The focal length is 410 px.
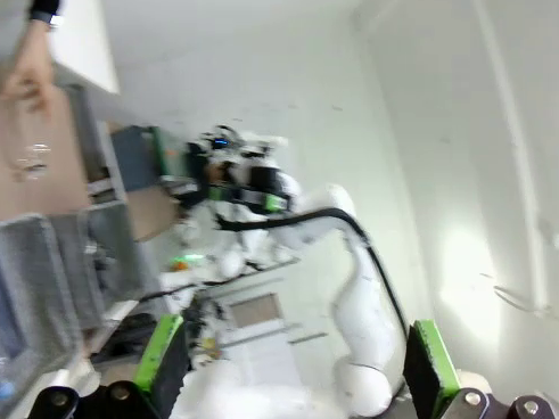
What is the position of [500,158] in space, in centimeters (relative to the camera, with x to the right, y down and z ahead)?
(124.6, -29.4, 209.8)

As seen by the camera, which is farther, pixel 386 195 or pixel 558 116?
pixel 386 195

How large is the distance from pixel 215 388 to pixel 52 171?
0.593 metres

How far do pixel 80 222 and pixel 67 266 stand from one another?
3.39 inches

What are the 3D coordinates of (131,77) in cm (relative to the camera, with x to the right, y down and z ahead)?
(-127.8, -115.2, 331.7)

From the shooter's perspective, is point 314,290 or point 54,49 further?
point 314,290

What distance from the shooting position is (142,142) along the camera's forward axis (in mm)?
1805

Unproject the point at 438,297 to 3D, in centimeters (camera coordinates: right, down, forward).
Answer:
(140.0, 76.3, 338.3)

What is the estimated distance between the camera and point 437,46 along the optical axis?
2339 mm

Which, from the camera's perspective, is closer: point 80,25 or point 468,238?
point 80,25

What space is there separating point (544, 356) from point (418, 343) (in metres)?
2.507

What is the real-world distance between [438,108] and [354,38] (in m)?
1.241

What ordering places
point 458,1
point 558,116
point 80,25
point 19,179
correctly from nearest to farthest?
1. point 19,179
2. point 80,25
3. point 558,116
4. point 458,1

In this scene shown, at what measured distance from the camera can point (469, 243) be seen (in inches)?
104.85

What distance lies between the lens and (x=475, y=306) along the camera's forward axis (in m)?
2.748

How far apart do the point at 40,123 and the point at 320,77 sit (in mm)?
2971

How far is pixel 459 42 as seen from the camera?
6.905 ft

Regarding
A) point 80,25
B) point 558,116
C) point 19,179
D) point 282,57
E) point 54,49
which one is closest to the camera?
point 19,179

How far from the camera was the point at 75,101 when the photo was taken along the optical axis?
10.372ft

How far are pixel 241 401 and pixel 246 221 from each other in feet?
1.296

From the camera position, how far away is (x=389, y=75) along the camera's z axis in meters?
3.151

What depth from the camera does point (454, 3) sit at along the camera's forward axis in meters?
2.005

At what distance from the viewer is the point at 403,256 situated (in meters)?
3.658
